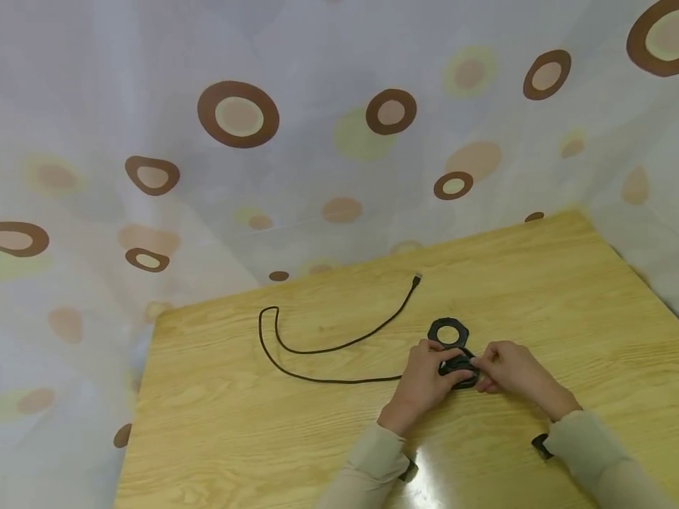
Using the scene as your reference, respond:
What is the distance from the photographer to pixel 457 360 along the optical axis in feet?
1.860

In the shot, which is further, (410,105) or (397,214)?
(397,214)

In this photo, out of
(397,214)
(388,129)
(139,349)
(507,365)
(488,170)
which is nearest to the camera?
(507,365)

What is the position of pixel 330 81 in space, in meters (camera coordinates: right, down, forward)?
(-0.011, -0.248, 0.455)

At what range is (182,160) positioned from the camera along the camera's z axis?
20.36 inches

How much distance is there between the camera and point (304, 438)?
588mm

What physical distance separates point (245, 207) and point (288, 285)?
0.265 m

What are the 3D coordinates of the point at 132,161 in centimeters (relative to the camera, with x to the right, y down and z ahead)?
(-28.0, -14.0, 50.4)

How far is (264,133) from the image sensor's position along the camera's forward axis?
0.497 metres

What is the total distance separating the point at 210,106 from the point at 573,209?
70.9 centimetres

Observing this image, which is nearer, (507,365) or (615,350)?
(507,365)

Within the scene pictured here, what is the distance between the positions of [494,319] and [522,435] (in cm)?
20.8

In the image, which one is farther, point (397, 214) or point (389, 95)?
point (397, 214)

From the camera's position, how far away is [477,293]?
2.193ft

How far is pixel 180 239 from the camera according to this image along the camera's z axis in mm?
649

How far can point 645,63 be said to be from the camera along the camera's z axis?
1.452 feet

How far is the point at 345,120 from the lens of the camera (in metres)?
0.497

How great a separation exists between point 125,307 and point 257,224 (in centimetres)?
32.3

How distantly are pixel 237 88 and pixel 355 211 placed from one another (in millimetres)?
292

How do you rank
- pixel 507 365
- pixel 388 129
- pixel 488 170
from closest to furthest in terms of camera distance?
pixel 507 365 < pixel 388 129 < pixel 488 170

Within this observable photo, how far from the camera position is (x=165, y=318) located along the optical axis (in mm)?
828

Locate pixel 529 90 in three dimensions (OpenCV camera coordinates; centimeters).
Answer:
(27.8, -26.6, 49.2)

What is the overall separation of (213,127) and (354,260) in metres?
0.415
